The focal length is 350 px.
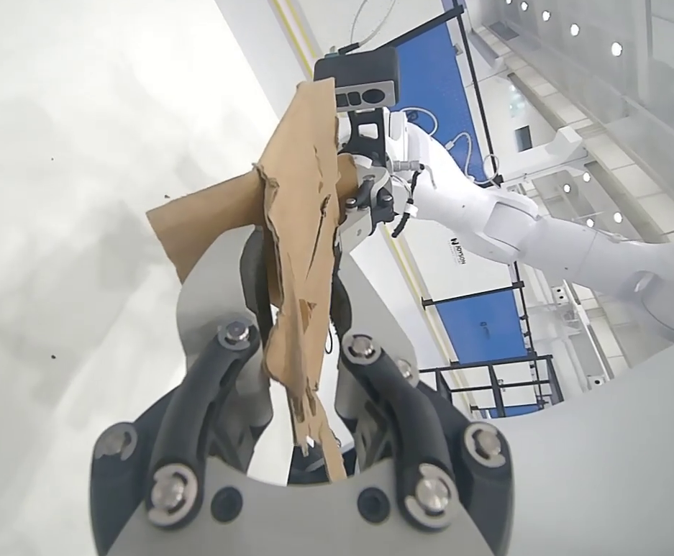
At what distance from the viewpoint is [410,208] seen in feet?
1.280

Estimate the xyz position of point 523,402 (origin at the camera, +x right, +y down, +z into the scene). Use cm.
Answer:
(170.1, 113.6, 329.2)

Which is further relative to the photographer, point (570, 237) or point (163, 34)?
point (570, 237)

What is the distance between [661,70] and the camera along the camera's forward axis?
12.880 ft

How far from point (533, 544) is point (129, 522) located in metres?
0.509

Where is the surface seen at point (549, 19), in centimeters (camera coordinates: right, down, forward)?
(340.6, -410.3, 531.3)

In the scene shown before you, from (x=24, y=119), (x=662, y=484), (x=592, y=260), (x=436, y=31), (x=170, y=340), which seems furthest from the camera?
(x=436, y=31)

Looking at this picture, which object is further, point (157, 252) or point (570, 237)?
point (570, 237)

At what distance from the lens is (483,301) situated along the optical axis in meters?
3.772

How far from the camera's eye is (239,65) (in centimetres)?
53.5

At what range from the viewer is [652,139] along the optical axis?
4.431m

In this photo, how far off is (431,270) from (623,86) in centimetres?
379.0

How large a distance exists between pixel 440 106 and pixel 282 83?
1323 millimetres

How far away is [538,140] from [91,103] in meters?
6.832

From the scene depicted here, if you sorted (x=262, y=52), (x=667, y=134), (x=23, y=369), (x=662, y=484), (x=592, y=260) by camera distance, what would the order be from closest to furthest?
(x=23, y=369) → (x=662, y=484) → (x=592, y=260) → (x=262, y=52) → (x=667, y=134)

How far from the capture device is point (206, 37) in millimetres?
462

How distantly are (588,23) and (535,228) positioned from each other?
247.63 inches

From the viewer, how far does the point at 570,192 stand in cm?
552.3

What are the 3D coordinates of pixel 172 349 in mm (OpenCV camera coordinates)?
(-153, 67, 311)

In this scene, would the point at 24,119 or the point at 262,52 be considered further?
the point at 262,52

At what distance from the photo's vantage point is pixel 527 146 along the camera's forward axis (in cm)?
580.1

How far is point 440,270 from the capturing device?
4.156 metres

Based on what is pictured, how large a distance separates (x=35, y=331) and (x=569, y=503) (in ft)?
1.762
